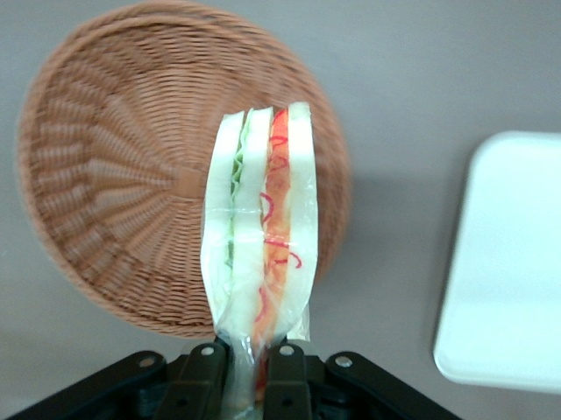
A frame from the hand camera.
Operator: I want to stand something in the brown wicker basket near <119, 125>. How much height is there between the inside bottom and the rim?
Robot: 4.7 cm
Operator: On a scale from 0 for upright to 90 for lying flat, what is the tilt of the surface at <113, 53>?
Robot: 28 deg
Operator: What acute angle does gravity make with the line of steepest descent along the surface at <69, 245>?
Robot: 32 deg
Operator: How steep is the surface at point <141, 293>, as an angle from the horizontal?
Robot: 55 deg
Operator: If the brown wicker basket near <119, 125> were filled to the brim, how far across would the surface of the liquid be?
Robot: 26.9 cm
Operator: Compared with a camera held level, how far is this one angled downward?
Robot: 75 deg
